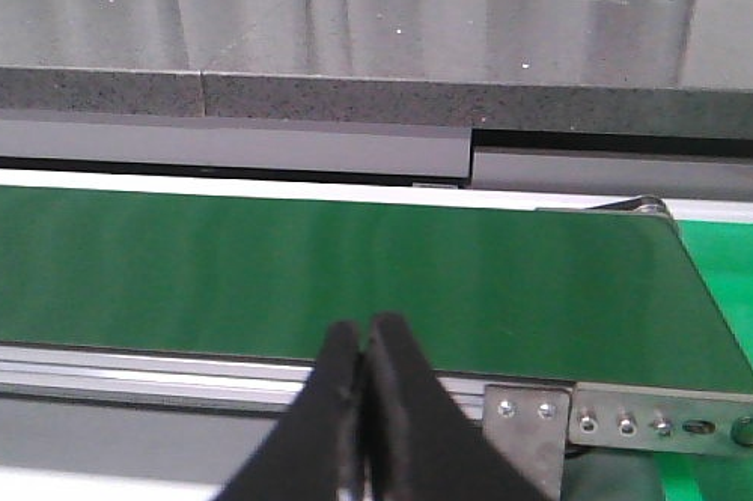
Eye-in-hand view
Input: Operator check: the bolted end bracket at (x=636, y=417) left or right of TCP?
Output: right
Input: Tell me the distance from the viewpoint to the bolted end bracket at (x=636, y=417). In cm, please.
Output: 29.1 centimetres
Input: In the image, to point at the bolted end bracket at (x=636, y=417), up or down for the end effector?
Output: down
